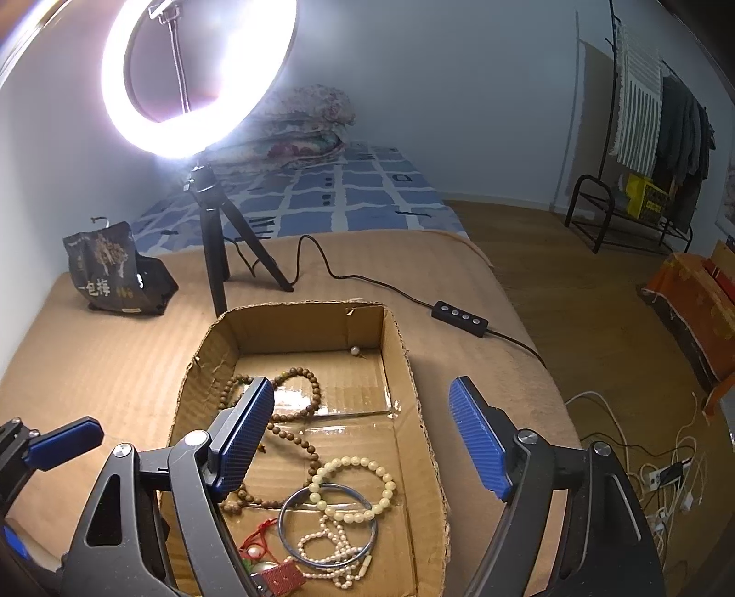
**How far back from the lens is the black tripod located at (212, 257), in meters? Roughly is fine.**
0.28 m.

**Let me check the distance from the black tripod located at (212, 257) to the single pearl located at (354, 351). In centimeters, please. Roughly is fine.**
19 cm.

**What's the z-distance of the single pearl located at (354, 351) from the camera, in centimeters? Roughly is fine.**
28 cm.

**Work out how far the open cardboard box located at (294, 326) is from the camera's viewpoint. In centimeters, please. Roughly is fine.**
27 cm.

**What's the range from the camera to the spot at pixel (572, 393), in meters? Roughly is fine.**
0.58 m.

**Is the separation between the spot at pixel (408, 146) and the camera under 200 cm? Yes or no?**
Yes.

